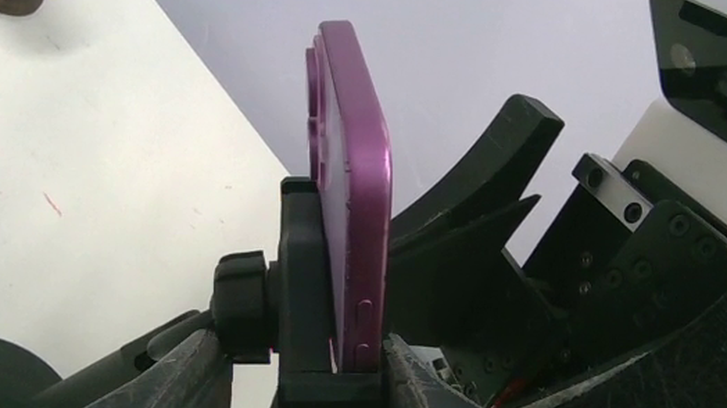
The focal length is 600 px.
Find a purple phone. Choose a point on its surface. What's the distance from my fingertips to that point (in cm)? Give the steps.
Where the fingertips would meet: pixel (304, 341), depth ≈ 14.9 cm
Purple phone: pixel (346, 122), depth ≈ 10.0 cm
Forward = object depth - fingertip depth = 10.0 - 14.9 = -4.9 cm
Right of the fingertips ≈ 0.9 cm
Down from the fingertips ≈ -4.2 cm
Distance = √(forward² + right² + down²) = √((-4.9)² + 0.9² + (-4.2)²) = 6.5 cm
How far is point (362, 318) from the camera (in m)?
0.112
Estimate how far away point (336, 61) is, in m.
0.116
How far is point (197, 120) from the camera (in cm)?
55.8
